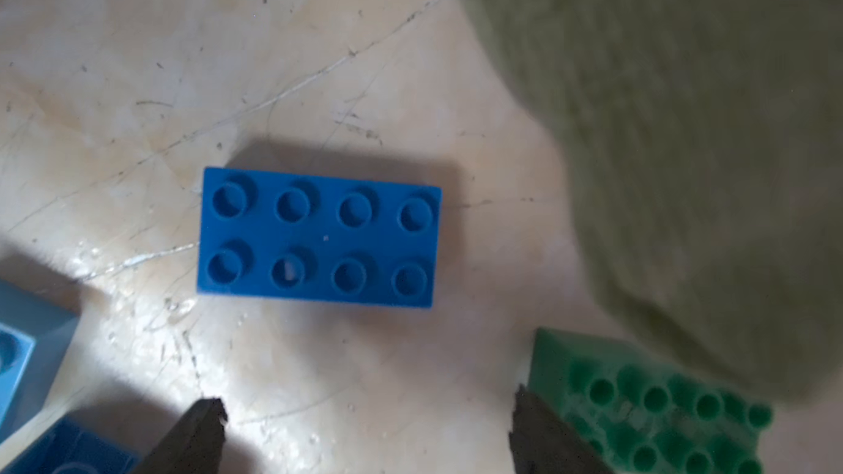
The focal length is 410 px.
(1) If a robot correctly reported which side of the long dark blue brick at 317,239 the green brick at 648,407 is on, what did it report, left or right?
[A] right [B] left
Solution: A
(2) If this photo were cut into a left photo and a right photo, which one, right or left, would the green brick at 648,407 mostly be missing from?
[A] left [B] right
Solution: A
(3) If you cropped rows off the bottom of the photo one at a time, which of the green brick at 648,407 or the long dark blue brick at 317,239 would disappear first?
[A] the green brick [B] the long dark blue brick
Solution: A
